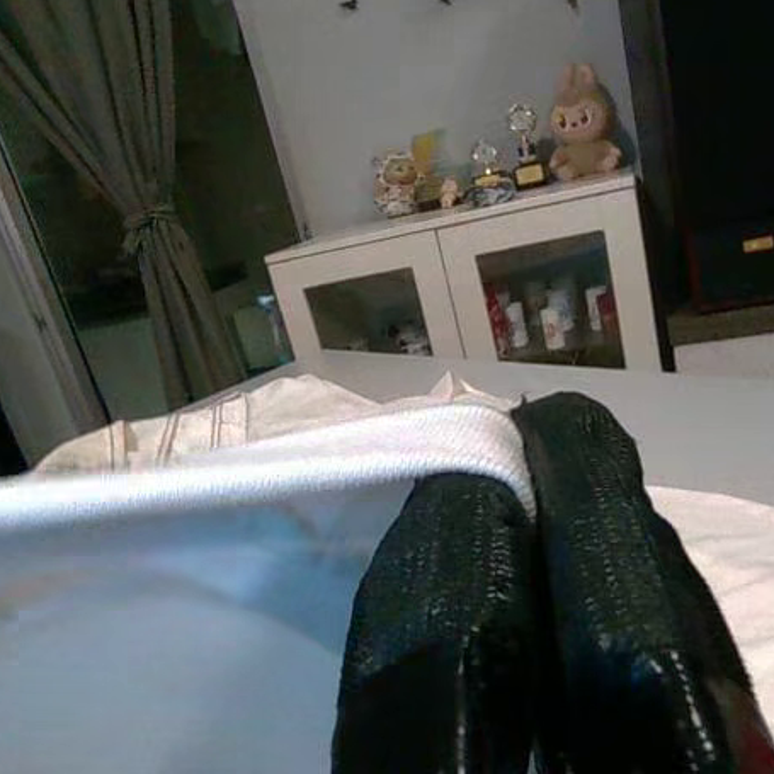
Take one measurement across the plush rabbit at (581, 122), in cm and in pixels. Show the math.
Real span ≈ 13.4 cm
Edge pixels: (550, 122), (611, 122)
Span in pixels = 611 - 550 = 61 px
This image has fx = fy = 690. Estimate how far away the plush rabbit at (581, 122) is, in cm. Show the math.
Distance from the camera = focal length * real span / span in pixels = 690 * 13.4 / 61 = 151.6 cm
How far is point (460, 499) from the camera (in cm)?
7.1
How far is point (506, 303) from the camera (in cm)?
142.1
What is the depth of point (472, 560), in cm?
6.3
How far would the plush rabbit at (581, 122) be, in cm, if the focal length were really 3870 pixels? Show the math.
Distance from the camera = focal length * real span / span in pixels = 3870 * 13.4 / 61 = 850.1 cm
